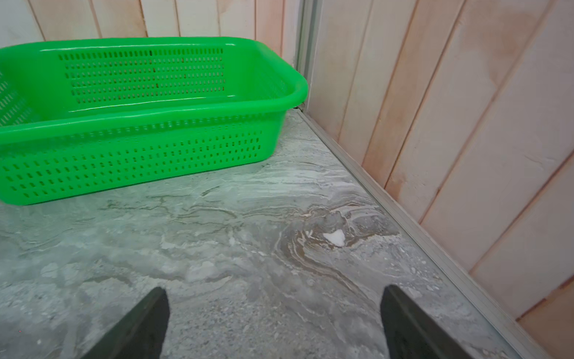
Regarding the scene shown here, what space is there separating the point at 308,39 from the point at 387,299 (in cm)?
46.5

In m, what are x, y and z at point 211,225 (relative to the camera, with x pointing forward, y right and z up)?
(0.249, -0.077, -0.042)

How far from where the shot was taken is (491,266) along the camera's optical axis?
0.914ft

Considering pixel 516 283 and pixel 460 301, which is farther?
pixel 516 283

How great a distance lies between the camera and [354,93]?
0.411 metres

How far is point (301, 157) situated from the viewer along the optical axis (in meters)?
0.345

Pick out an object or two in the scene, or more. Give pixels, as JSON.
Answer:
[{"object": "side rail", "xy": [433, 248]}]

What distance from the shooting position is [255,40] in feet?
1.471

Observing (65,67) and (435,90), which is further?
(65,67)

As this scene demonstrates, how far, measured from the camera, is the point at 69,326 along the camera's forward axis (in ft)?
0.573

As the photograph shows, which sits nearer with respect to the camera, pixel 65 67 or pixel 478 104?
pixel 478 104

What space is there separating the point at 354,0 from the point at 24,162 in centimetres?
44.1

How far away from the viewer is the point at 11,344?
0.163 meters

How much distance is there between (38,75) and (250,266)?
15.50 inches

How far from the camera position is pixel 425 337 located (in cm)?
7.5

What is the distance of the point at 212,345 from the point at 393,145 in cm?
31.6

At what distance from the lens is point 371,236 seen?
26.0 centimetres

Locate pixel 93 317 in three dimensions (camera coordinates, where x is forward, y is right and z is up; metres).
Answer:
(0.181, -0.142, -0.094)
